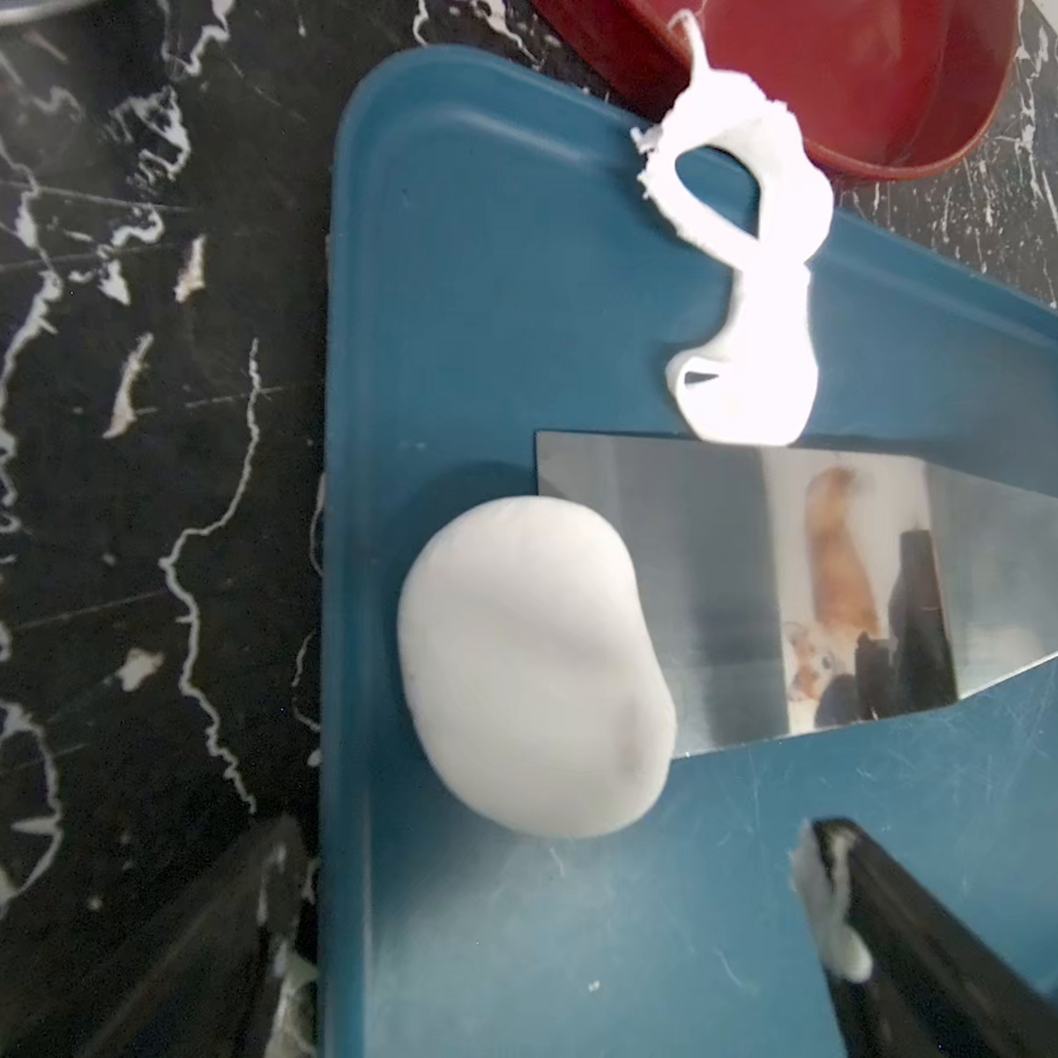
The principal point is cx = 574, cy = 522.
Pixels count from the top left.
Locate the small round white dumpling wrapper in 3D relative to the camera. Output x, y, z in cm, where the axes are x right, y down, z forward. (-0.4, 3.5, 12.0)
